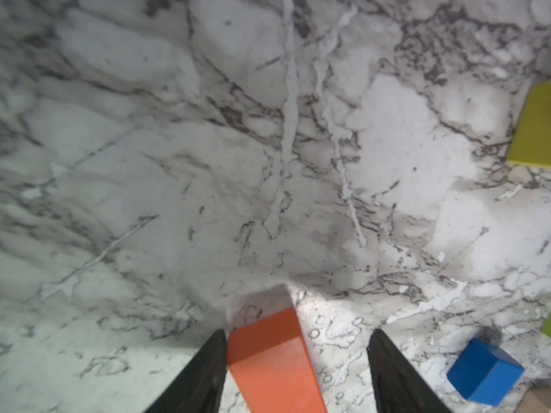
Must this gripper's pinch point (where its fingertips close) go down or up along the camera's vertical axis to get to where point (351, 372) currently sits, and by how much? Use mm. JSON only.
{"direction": "down", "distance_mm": 29}

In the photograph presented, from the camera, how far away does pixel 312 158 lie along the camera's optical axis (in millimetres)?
84

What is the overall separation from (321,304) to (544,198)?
0.125m

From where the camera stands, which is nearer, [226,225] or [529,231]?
[226,225]

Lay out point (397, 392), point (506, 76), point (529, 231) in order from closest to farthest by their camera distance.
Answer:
1. point (397, 392)
2. point (506, 76)
3. point (529, 231)

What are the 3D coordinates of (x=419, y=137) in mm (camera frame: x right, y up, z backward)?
(57, 26, -87)

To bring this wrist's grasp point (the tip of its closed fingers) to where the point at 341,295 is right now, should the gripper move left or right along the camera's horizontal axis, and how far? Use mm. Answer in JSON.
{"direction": "right", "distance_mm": 23}

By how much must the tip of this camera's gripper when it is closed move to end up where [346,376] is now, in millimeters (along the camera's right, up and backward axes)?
(30, -31, -26)

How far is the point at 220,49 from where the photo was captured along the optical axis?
7.1 cm

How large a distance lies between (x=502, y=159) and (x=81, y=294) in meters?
0.176

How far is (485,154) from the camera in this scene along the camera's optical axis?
94 millimetres

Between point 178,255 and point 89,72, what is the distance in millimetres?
56

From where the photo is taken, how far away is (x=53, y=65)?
0.067 metres

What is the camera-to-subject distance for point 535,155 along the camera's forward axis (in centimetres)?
8.4

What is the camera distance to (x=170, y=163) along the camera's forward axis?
78mm

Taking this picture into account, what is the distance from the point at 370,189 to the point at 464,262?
0.070 m

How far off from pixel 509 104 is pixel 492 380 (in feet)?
0.451

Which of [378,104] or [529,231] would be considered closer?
[378,104]

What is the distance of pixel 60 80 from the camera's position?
6.8 cm

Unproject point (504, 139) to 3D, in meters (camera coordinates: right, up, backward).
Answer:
(0.100, 0.028, -0.093)

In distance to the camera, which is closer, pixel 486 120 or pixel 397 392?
pixel 397 392

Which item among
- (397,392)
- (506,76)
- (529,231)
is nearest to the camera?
(397,392)

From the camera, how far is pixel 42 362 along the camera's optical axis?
0.090 metres

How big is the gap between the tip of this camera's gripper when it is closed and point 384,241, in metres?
0.056

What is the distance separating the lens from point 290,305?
0.100 meters

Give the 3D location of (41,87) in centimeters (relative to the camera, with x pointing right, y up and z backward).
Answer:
(-6.1, 2.9, -6.8)
